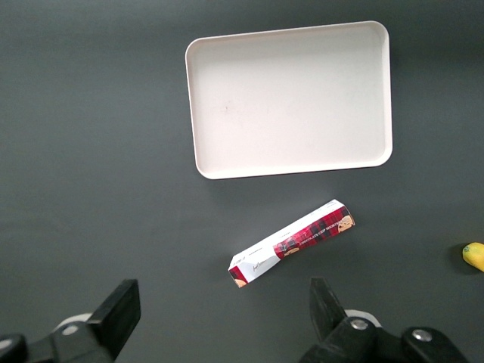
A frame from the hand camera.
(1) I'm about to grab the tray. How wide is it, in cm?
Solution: 26.5 centimeters wide.
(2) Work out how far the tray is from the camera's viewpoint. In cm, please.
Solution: It's about 57.9 centimeters away.
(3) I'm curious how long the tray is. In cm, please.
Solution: Around 37.6 centimeters long.
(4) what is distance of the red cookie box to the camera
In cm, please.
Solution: It's about 49.7 centimeters away.
